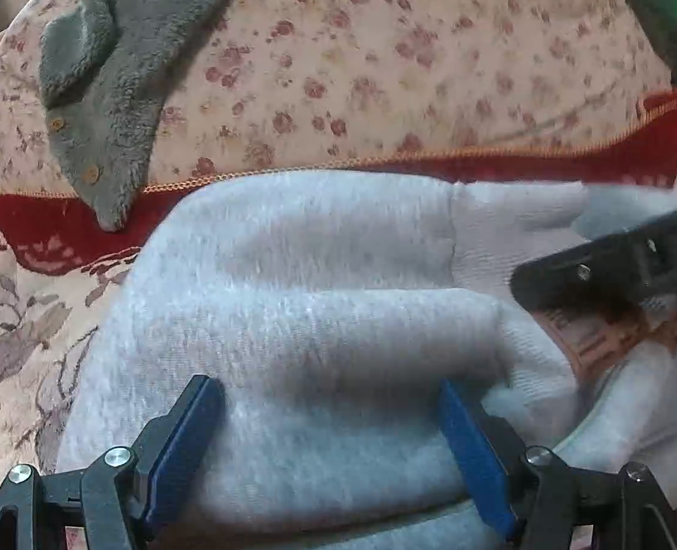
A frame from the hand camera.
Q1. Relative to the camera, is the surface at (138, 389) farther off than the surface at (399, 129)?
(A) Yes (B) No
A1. B

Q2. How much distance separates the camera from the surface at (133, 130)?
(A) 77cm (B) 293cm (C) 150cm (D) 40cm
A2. D

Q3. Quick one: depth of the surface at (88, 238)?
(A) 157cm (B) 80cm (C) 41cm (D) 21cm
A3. C

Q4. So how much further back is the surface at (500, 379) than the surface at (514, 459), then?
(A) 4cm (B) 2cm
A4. A

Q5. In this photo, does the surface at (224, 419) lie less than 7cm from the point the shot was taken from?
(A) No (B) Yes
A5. A

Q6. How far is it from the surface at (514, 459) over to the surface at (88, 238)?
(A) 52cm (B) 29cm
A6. A

